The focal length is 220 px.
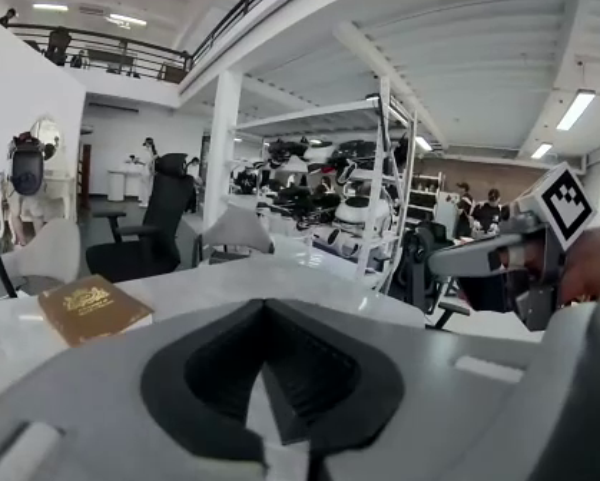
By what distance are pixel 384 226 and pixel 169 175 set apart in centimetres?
155.1

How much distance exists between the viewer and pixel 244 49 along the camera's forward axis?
1748 millimetres

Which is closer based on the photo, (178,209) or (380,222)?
(178,209)

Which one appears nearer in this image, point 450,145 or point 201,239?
point 201,239

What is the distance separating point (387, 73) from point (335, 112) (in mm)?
1511

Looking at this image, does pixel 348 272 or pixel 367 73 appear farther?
pixel 367 73

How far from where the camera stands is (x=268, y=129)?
85.55 inches

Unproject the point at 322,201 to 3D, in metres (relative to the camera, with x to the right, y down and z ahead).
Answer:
(0.189, -0.313, 1.734)

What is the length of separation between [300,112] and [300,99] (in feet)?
8.714

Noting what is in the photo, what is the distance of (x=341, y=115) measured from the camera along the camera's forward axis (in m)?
1.386

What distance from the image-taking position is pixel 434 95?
2.620 meters

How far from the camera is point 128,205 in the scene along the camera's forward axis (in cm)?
395.2

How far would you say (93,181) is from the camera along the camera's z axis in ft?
11.355

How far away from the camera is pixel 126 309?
35.3 cm

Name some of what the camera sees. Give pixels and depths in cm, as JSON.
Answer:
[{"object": "brown box", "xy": [92, 307], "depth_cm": 31.7}]

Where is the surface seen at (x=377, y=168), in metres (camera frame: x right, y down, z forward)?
(0.443, -0.390, 1.158)

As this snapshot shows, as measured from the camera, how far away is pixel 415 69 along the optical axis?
2.061m

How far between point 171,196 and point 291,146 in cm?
110.3
